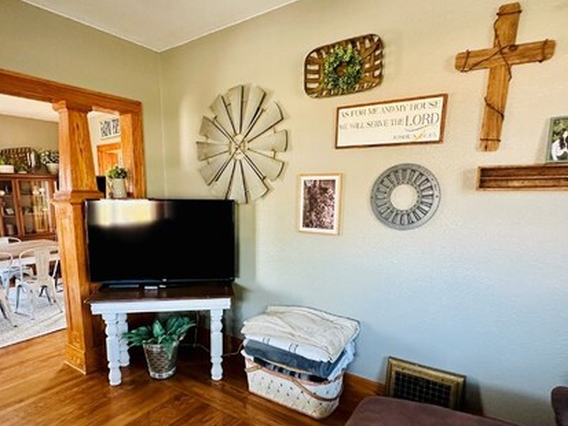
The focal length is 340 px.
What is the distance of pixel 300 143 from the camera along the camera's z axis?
7.80ft

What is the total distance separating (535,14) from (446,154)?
656mm

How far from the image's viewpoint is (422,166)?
1.97 m

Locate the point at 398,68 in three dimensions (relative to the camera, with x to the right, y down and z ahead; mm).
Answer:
(605, -770, 2050)

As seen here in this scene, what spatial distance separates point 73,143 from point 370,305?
92.1 inches

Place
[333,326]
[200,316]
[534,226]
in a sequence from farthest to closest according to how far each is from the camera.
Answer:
[200,316], [333,326], [534,226]

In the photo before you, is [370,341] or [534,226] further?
[370,341]

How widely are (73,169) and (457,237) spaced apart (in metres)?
2.53

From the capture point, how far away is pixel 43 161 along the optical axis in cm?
542

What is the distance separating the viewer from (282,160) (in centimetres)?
245

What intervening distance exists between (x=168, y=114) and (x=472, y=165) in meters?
2.34

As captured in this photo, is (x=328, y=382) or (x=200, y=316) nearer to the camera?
(x=328, y=382)

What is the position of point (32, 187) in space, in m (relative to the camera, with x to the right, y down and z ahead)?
(-4.05, -0.39, 5.25)

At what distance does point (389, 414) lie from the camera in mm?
1370

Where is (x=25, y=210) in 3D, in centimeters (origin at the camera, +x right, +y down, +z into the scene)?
(-414, -2, 518)

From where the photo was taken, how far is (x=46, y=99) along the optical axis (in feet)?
7.59

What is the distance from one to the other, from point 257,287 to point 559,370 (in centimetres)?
179

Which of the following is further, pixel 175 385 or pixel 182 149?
pixel 182 149

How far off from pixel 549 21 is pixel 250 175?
172 cm

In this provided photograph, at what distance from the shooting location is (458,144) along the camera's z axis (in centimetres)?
189

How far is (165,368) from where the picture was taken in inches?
93.6

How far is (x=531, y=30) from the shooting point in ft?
5.75

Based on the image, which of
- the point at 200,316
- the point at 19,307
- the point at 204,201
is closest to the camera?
the point at 204,201
